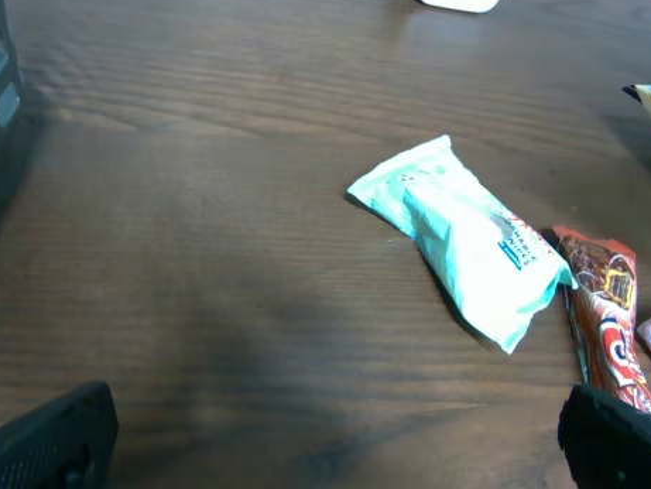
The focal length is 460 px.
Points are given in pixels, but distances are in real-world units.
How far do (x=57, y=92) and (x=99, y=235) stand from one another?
116mm

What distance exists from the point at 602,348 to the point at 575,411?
0.541 feet

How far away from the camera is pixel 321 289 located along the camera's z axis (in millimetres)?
238

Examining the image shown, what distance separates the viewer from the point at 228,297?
0.740 ft

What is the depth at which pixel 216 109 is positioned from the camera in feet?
0.99

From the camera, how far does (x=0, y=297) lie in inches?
8.04

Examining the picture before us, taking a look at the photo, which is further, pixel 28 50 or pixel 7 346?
pixel 28 50

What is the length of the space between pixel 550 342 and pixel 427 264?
78mm

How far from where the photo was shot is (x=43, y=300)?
0.21 meters

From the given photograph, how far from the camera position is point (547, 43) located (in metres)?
0.45

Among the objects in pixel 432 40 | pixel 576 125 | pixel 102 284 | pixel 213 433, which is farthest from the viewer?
pixel 432 40

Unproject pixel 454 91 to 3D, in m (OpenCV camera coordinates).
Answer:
(0.104, -0.124, 0.369)

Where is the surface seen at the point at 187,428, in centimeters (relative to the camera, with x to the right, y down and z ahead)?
(-5.7, 7.5, 18.8)

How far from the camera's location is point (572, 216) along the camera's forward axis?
0.31m

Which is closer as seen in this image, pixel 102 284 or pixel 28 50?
pixel 102 284

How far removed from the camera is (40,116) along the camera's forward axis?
10.66 inches

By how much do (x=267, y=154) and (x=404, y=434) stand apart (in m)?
0.18

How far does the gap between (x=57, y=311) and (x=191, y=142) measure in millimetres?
126

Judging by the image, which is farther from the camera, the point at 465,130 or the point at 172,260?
the point at 465,130

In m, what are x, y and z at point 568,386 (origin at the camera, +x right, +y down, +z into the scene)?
(0.125, 0.073, 0.232)

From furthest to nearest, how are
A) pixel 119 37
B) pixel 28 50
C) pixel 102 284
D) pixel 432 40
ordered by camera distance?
pixel 432 40 → pixel 119 37 → pixel 28 50 → pixel 102 284

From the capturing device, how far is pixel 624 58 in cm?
46.7

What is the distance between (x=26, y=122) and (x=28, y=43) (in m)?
0.08
